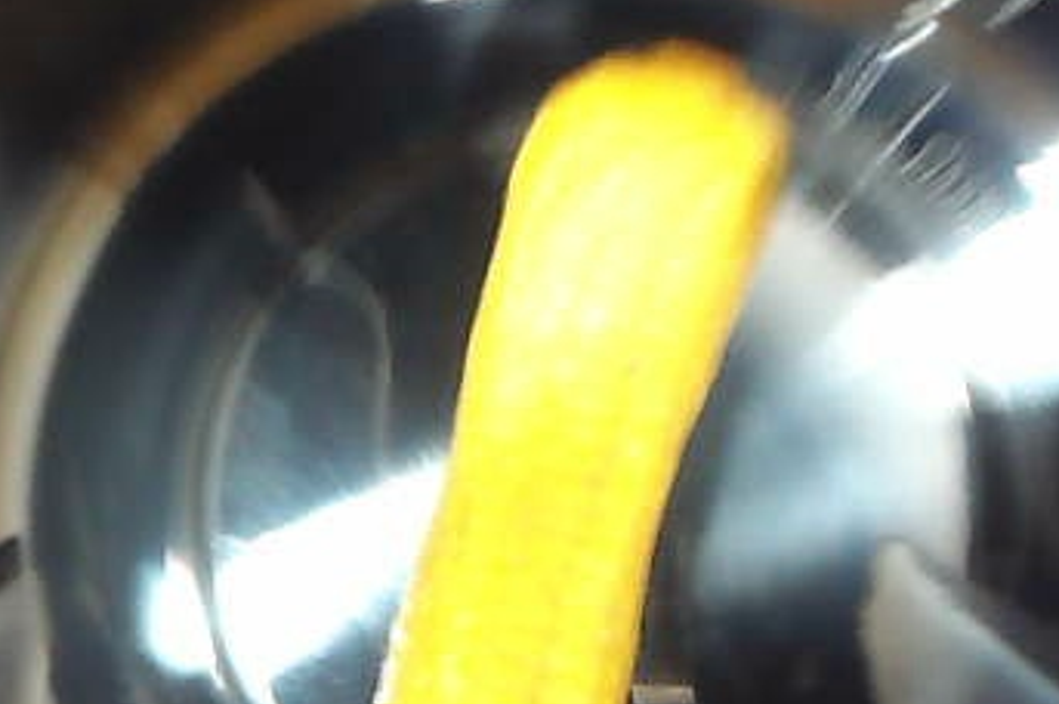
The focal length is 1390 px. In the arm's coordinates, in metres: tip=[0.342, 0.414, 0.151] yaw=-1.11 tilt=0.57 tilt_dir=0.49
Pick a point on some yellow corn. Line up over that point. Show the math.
Yellow corn: at (585, 498)
Spot straight below the gripper: (459, 575)
Offset right in the image ≈ 0.016 m
Offset up in the image ≈ 0.009 m
Image right, in the arm's axes = (cos(yaw), sin(yaw)) = (cos(-1.11), sin(-1.11)) = (0.445, -0.896)
Image up, in the arm's axes = (-sin(yaw), cos(yaw)) = (0.896, 0.445)
Move = offset right × image right + offset up × image up = 0.016 × (0.445, -0.896) + 0.009 × (0.896, 0.445) = (0.015, -0.010) m
New position = tip + move = (0.342, 0.414) + (0.015, -0.010) = (0.357, 0.404) m
Length of the move = √(0.015² + (-0.010)²) = 0.018 m
Lined up before moving (within 0.02 m)? 0.018 < 0.02, so yes
